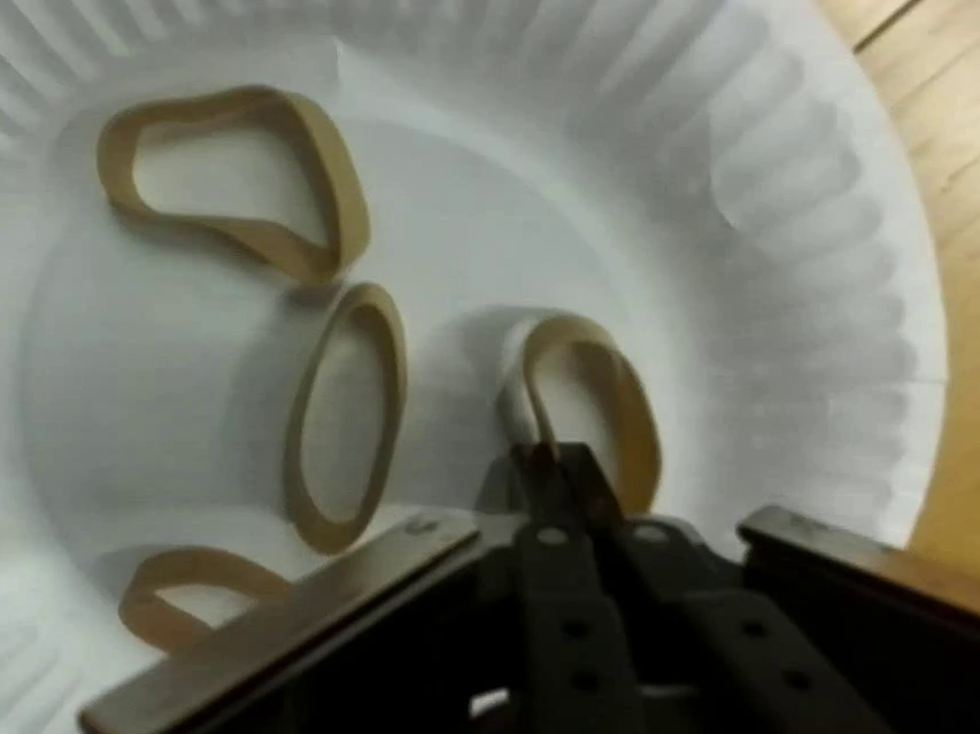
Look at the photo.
Operator: How wide is the brown strip near <313, 262>, for grasping purposes? [cm] Round it. Digits only.
Robot: 3
Operator: What's the overall length of the brown strip near <313, 262>? [cm] Round it. Digits only.
Robot: 5
